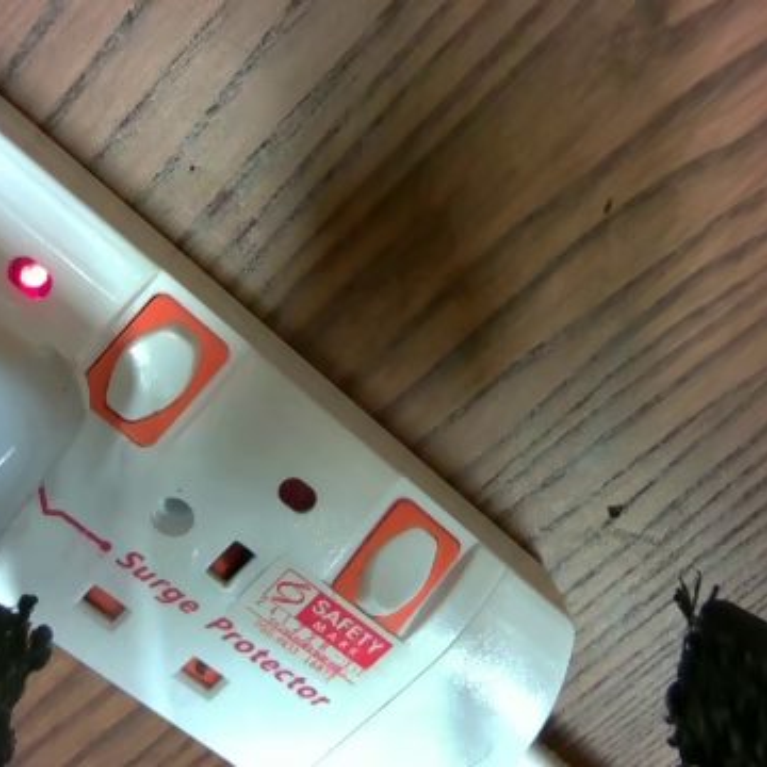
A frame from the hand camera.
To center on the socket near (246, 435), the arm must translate left.
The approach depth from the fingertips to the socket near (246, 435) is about 1.1 inches.
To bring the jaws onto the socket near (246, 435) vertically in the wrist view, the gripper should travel 0.6 inches up.
